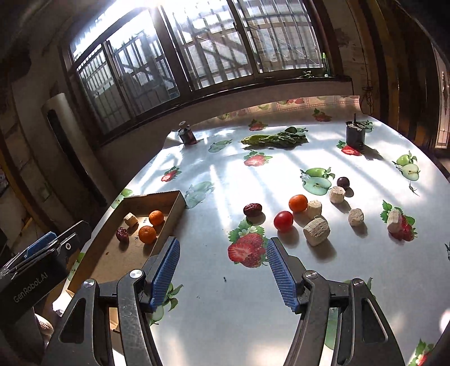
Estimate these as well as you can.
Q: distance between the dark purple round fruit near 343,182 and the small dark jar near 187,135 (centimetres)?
60.7 centimetres

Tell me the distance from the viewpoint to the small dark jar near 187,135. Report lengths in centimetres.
68.6 centimetres

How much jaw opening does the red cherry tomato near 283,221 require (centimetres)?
2.9 centimetres

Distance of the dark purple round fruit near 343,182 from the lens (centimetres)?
25.7 centimetres

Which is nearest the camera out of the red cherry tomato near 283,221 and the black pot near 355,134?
The red cherry tomato

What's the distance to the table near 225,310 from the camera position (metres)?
0.182 metres

